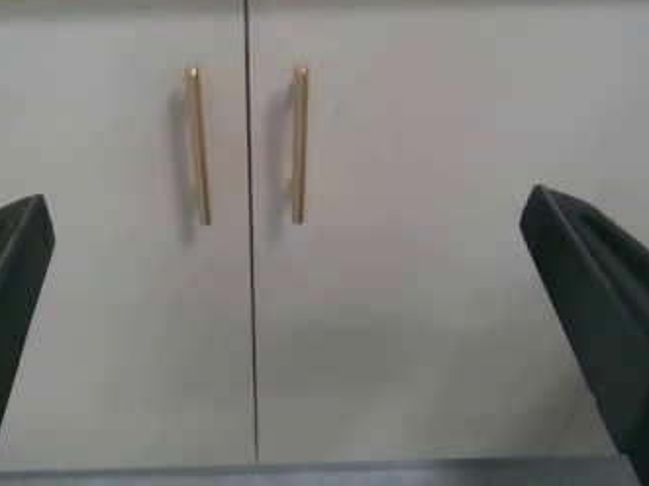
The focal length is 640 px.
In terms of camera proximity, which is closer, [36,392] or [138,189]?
[138,189]

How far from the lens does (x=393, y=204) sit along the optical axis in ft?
1.857

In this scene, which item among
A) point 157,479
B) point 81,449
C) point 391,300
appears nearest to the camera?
point 391,300

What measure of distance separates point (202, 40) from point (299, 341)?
0.347 meters

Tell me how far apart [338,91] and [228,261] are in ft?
0.637

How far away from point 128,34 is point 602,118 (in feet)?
1.242

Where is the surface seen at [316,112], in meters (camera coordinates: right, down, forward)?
(-0.008, -0.101, 0.493)

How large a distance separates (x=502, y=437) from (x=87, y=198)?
62.0 centimetres

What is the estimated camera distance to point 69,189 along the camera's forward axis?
50.5cm

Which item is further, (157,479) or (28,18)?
(157,479)

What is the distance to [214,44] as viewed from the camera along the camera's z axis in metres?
0.443

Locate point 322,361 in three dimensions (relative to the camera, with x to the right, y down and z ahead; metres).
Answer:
(-0.005, 0.131, 0.703)

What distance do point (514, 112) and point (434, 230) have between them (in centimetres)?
12.8

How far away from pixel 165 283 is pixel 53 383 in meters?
0.205

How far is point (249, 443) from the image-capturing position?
800 mm

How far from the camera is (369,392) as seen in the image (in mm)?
753

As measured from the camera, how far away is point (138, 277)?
0.582 m

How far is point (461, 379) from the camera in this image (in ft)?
2.481

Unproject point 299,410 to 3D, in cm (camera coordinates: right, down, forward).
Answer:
(-3.3, 20.1, 76.1)

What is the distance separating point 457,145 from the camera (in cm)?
53.5

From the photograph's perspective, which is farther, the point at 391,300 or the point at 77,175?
the point at 391,300

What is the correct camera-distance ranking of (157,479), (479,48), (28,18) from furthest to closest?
(157,479) → (479,48) → (28,18)

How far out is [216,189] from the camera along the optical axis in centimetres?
52.8
